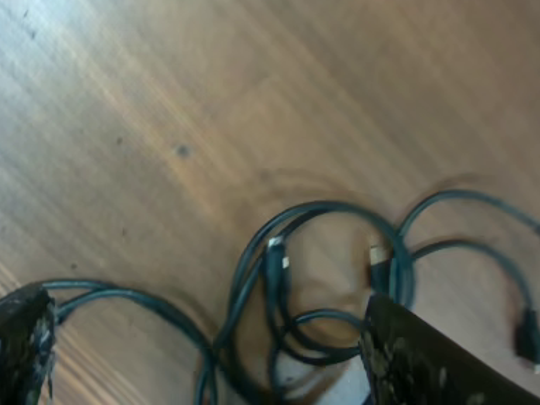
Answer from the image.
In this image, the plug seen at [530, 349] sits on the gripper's right.
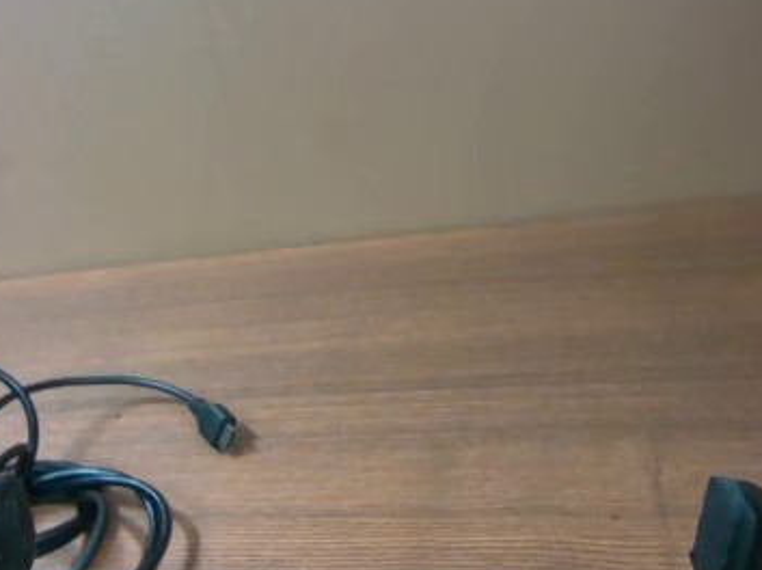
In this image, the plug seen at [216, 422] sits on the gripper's left.
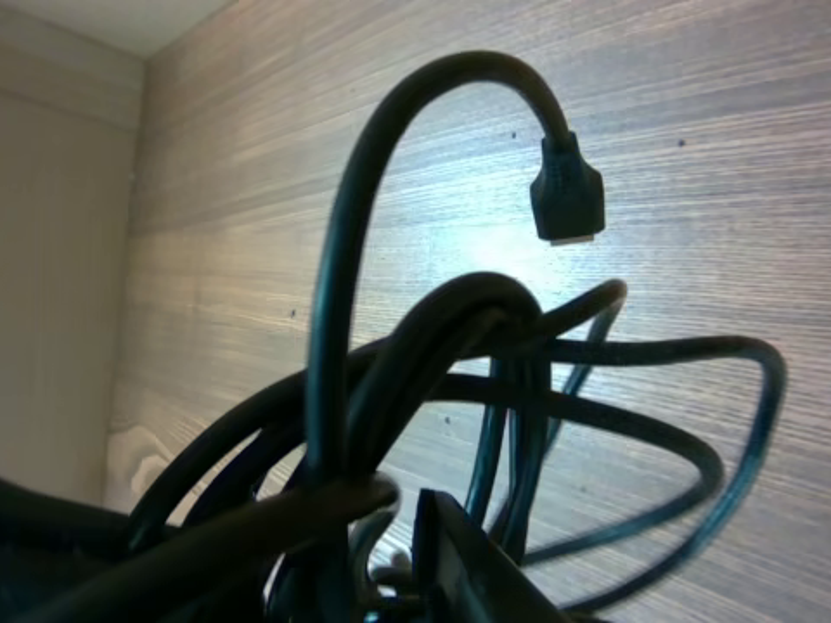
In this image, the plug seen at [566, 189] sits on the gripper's right.
